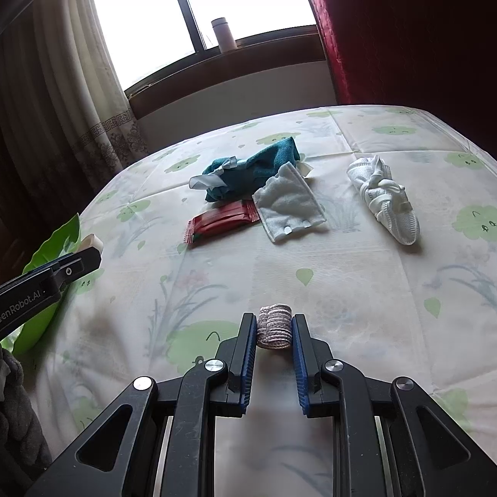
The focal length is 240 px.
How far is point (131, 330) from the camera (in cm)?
15.5
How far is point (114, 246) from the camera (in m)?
0.243
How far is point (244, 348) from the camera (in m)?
0.089
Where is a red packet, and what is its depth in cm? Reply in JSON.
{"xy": [220, 224], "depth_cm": 19.7}
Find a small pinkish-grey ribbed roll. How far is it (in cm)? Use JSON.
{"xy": [274, 331], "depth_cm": 11.4}
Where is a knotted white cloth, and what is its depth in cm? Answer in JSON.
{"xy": [384, 197], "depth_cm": 14.8}
